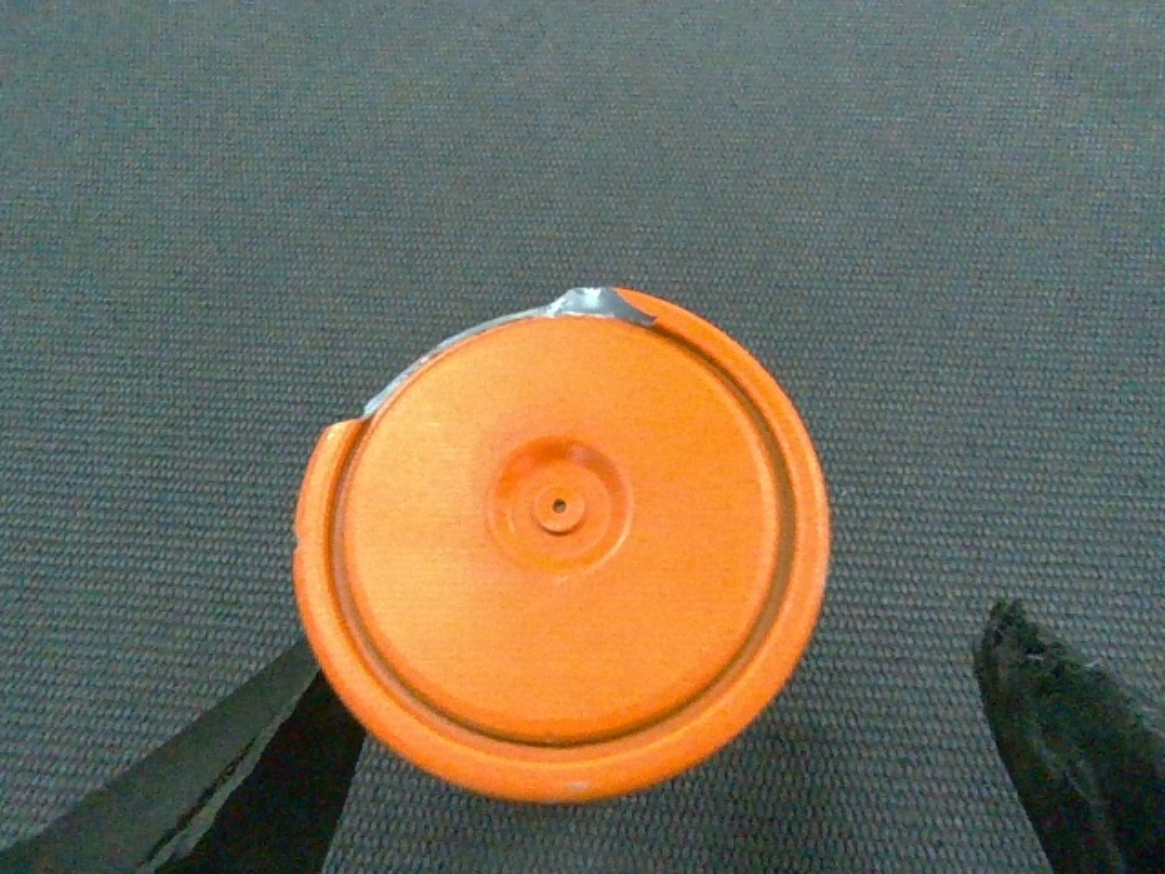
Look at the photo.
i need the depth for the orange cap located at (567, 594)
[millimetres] 68 mm
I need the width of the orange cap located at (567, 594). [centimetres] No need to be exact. 5 cm
